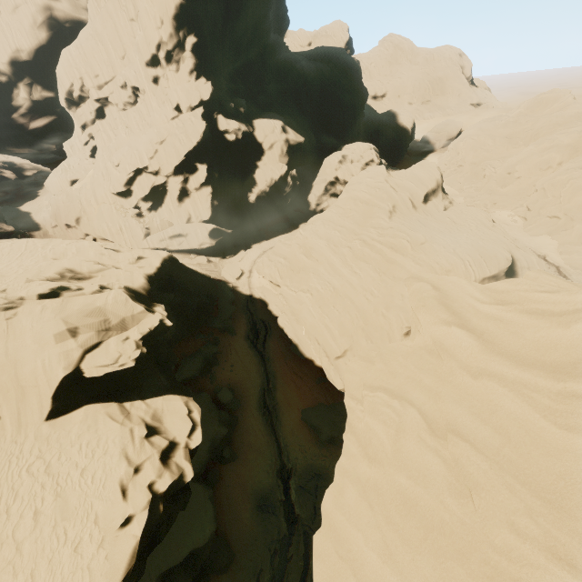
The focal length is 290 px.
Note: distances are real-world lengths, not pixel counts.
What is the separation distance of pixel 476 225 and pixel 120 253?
130 ft

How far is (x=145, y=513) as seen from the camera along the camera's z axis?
418 inches

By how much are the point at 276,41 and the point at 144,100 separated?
27559 mm

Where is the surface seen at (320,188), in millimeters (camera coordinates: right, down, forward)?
(5580, -19314, 54938)

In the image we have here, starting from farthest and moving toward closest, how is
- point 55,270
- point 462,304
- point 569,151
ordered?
1. point 569,151
2. point 55,270
3. point 462,304

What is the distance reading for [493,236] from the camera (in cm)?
3225

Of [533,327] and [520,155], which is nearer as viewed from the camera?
[533,327]

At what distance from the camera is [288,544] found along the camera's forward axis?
23.4 m

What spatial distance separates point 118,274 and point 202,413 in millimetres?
15543

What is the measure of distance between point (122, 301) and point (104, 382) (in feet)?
19.0

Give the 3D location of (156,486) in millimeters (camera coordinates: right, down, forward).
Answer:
(-5348, 7777, 11602)

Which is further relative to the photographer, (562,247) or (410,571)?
(562,247)

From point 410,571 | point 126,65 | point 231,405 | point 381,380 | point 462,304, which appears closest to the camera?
point 410,571

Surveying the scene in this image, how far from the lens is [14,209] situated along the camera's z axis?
56.7 metres

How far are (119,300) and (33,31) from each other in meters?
104

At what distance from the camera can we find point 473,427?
23.5ft

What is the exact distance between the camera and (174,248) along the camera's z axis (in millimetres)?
47875

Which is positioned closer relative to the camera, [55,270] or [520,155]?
[55,270]

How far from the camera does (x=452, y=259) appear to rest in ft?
94.1

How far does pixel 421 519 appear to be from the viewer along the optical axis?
7352 mm

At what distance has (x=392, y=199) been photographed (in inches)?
1399

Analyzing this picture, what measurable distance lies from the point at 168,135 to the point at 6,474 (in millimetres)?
48604

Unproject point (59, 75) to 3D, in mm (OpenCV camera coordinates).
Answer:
(-43320, -40426, 54469)
